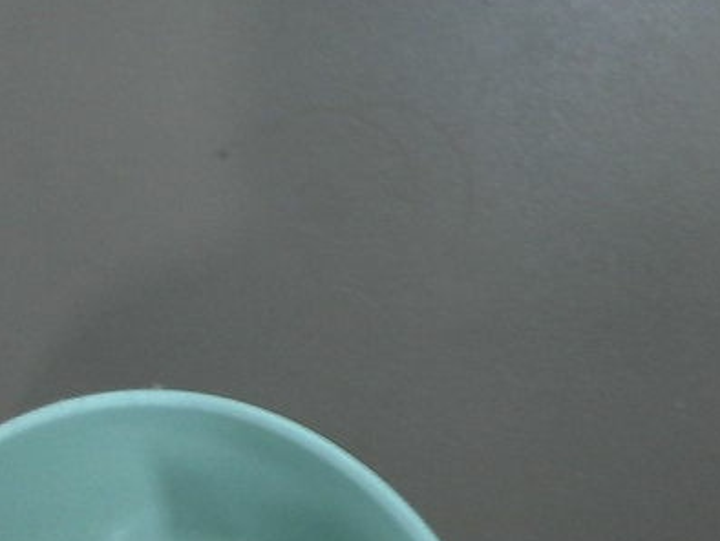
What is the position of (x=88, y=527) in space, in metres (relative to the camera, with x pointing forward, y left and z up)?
(0.204, 0.063, -0.060)

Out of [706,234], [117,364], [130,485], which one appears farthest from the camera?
[117,364]

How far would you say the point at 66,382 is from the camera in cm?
25.4

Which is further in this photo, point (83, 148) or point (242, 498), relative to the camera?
point (83, 148)

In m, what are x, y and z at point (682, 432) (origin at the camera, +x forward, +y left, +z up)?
(0.216, -0.085, -0.043)

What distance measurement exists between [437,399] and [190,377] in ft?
0.234

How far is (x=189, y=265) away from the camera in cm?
25.3

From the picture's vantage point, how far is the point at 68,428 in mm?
192

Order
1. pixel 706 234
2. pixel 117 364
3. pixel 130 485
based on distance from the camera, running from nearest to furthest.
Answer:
1. pixel 130 485
2. pixel 706 234
3. pixel 117 364

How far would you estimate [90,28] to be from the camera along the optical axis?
0.895ft

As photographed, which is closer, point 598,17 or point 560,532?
point 560,532

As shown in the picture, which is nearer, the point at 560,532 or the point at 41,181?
the point at 560,532

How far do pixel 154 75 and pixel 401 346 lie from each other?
0.370 feet

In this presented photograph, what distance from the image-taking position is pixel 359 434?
0.767 feet

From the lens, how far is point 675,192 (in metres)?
0.228

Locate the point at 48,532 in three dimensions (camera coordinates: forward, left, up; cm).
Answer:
(20.0, 7.1, -6.0)

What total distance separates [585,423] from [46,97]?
0.189 metres

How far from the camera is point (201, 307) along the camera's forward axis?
0.250m

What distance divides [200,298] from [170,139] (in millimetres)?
50

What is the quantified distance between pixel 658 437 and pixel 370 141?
116mm

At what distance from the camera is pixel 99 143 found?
10.44 inches

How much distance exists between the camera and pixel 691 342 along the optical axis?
22.0cm

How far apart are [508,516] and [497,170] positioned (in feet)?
0.314
